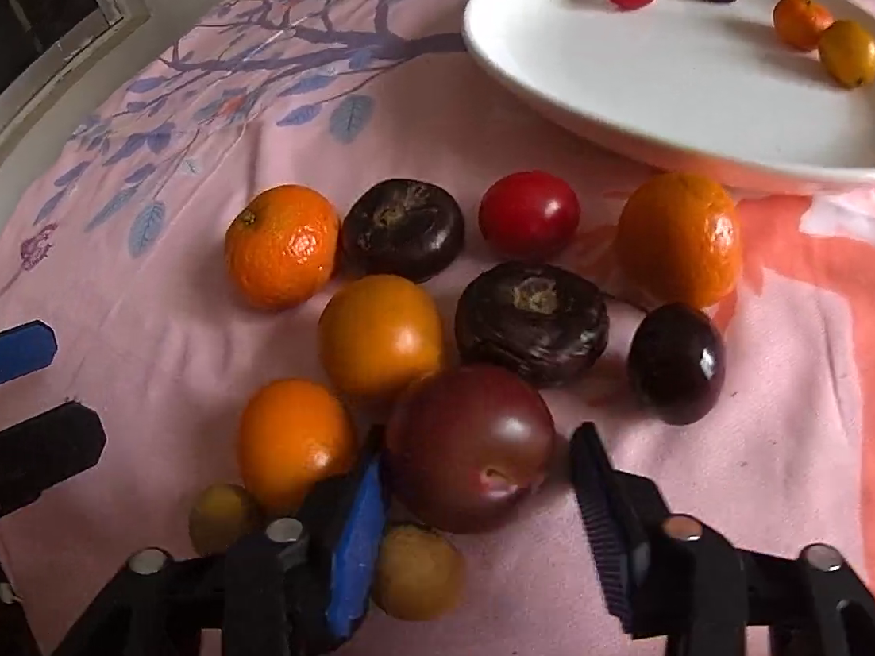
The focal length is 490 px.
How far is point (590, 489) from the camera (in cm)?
9.9
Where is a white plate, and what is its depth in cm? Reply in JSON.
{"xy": [689, 83], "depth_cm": 20.0}
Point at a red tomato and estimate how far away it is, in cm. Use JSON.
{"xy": [530, 212], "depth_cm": 14.7}
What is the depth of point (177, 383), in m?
0.16
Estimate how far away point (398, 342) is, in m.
0.12
